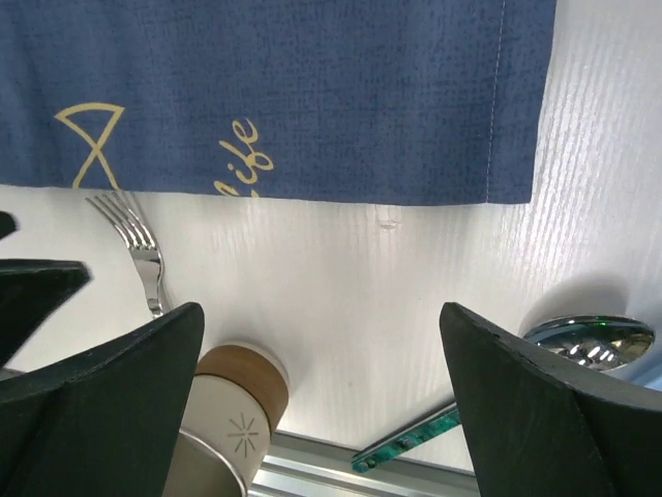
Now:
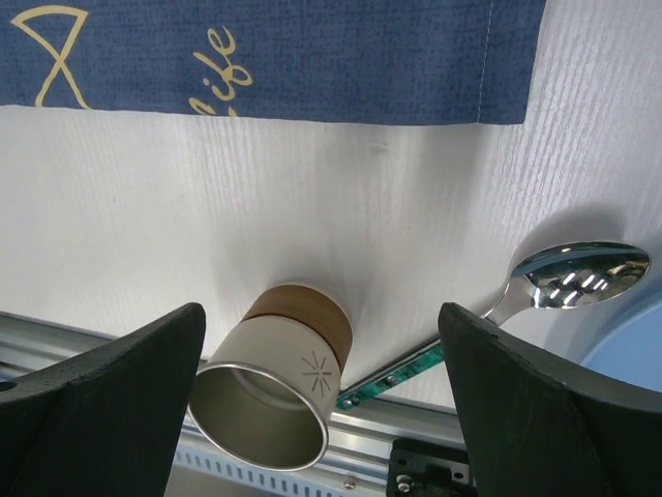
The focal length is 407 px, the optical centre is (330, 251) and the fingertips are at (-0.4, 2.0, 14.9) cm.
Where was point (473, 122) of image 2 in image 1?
[481, 203]
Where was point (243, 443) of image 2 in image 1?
out of view
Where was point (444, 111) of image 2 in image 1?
[454, 193]
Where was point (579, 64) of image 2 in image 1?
[572, 153]
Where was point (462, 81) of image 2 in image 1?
[470, 167]
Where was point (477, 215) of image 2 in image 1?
[484, 287]
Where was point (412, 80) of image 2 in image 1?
[423, 166]
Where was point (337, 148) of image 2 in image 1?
[350, 225]
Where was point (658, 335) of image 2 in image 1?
out of view
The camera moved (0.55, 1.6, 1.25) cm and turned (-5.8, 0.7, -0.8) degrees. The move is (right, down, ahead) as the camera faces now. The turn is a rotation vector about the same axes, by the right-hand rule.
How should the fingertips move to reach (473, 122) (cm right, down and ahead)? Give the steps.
In image 1: (481, 203)
Lens distortion: small
Without the rotation = (481, 203) rotated by (5.8, -0.7, 0.8) degrees = (479, 163)
Parallax in y = 163 − 122 = 41 px
Pixels from centre = 163 − 251 = -88 px
Depth = (focal length × move down − pixels from centre × move ahead) ÷ parallax = (407 × 1.6 − (-88) × 1.25) ÷ 41 = (651.2 − (-110)) ÷ 41 = 761.2 ÷ 41 = 18.6 cm
Right of the camera = (x − centre x) × depth ÷ focal length = (473 − 330) × 18.6 ÷ 407 = 6.5 cm
Down from the camera = (y − centre y) × depth ÷ focal length = (122 − 251) × 18.6 ÷ 407 = -5.9 cm
Offset = (right, down, depth) − fingertips = (6.5, -5.9, 18.6) − (-0.4, 2.0, 14.9) = (6.9, -7.9, 3.7) cm
Between the fingers? no
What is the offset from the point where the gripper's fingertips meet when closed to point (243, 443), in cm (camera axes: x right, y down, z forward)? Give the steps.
In image 1: out of view, so can't triangulate
Depth by eye ≈ 22.9 cm
Right of the camera = (x − centre x) × depth ÷ focal length = (243 − 330) × 22.9 ÷ 407 = -4.9 cm
Down from the camera = (y − centre y) × depth ÷ focal length = (443 − 251) × 22.9 ÷ 407 = 10.8 cm
Offset = (right, down, depth) − fingertips = (-4.9, 10.8, 22.9) − (-0.4, 2.0, 14.9) = (-4.5, 8.8, 8.0) cm
Between the fingers? no
